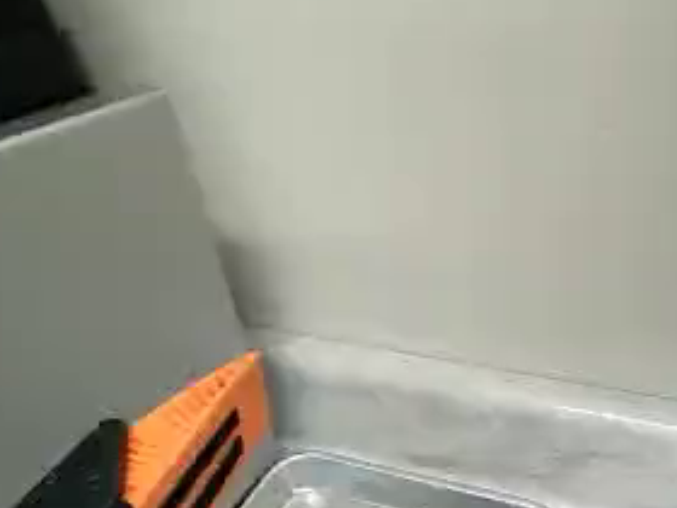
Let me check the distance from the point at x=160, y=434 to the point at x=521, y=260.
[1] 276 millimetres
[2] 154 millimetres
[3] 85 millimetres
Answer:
1
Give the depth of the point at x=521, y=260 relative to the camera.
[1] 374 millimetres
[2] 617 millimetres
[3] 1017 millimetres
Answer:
1
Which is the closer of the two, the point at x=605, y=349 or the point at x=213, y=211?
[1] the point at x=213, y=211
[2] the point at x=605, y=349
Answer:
2
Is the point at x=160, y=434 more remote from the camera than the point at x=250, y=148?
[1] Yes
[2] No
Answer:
2
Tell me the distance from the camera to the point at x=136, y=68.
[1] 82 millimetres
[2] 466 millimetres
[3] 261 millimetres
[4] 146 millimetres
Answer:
2
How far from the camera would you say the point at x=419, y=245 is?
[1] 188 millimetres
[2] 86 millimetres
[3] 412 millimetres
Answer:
3
